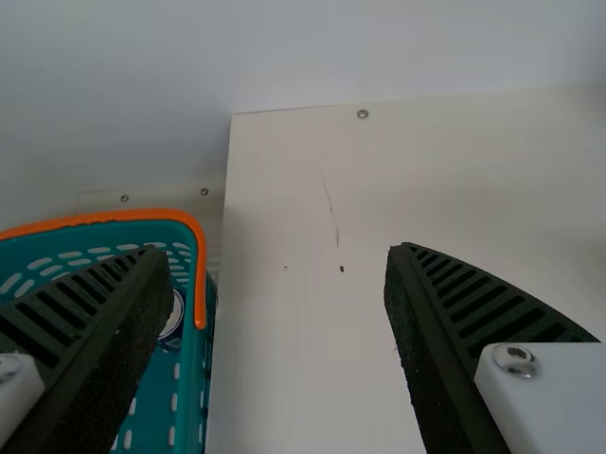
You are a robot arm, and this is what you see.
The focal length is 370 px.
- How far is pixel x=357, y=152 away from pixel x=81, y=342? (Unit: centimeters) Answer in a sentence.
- The distance separating pixel x=357, y=152 and pixel x=81, y=342 is roughly 39 cm.
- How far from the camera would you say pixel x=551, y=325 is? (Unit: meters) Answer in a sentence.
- Pixel x=551, y=325 is at a depth of 0.08 m.
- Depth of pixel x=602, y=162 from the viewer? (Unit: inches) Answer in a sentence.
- The camera sees pixel x=602, y=162 at a depth of 16 in.
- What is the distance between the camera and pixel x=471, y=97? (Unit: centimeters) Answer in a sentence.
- The depth of pixel x=471, y=97 is 46 cm.
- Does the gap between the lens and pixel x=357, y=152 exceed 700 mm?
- no
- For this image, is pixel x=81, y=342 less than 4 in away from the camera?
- yes
